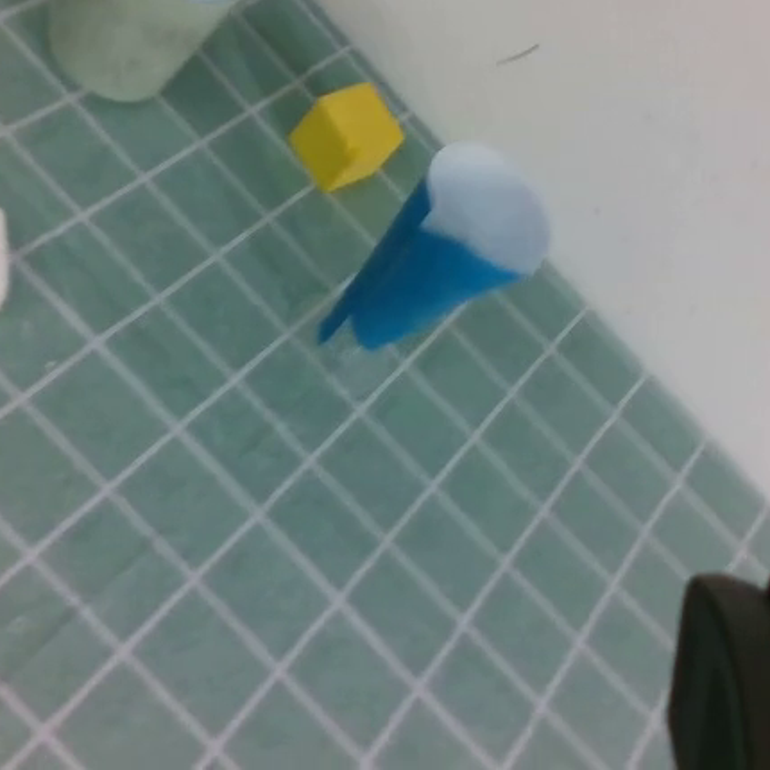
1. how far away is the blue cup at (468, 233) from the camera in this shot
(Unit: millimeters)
approximately 413 millimeters
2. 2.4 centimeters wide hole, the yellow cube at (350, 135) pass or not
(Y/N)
N
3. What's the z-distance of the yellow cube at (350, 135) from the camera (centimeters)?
approximately 53.9 centimeters
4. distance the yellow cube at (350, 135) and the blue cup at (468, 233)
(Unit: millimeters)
approximately 147 millimeters
